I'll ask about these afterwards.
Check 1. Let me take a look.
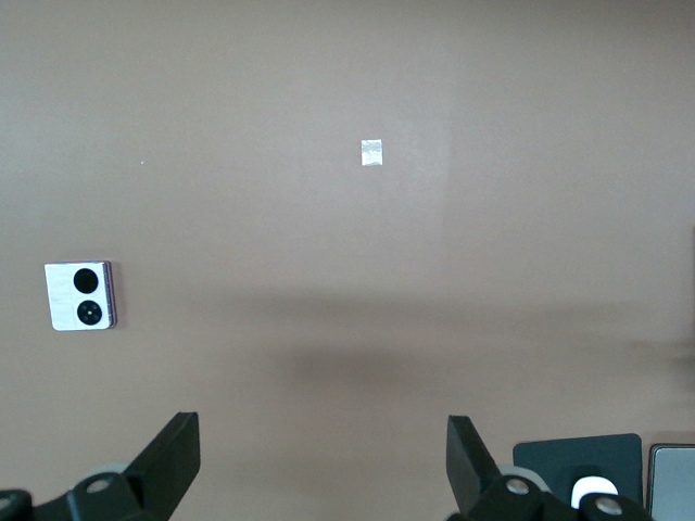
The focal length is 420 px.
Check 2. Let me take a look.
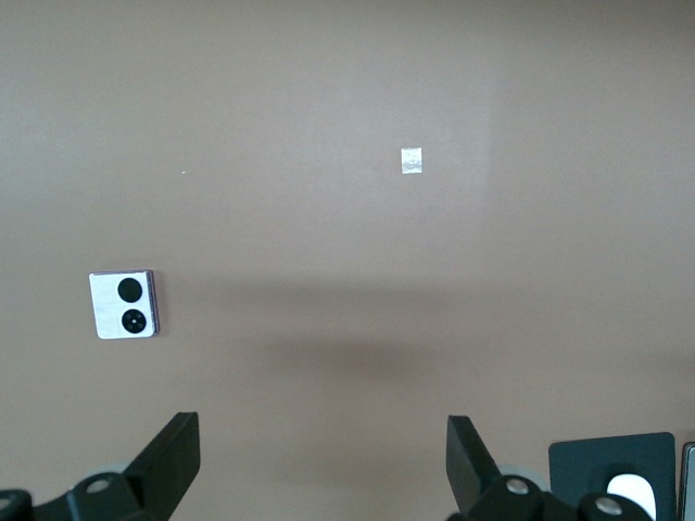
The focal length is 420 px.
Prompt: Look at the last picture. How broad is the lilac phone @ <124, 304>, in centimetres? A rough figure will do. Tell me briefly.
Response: Just about 8 cm.

